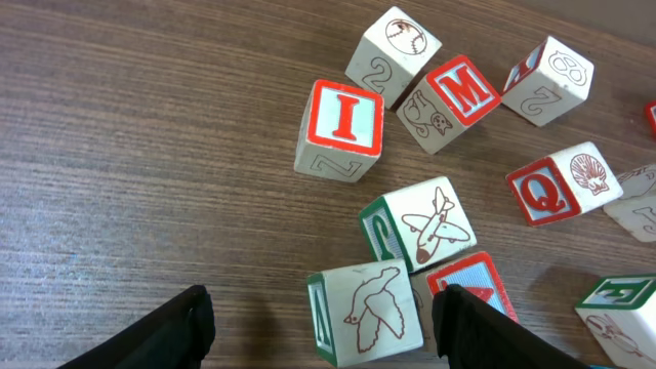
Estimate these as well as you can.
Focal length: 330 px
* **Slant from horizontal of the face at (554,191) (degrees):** 88 degrees
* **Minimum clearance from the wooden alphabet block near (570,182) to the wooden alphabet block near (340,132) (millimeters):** 82 millimetres
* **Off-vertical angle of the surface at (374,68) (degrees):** 1 degree
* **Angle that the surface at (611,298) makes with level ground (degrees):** 88 degrees
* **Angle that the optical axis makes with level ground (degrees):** 66 degrees
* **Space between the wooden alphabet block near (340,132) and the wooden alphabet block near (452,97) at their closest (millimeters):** 24 millimetres
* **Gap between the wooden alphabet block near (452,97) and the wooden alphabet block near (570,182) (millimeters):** 33 millimetres
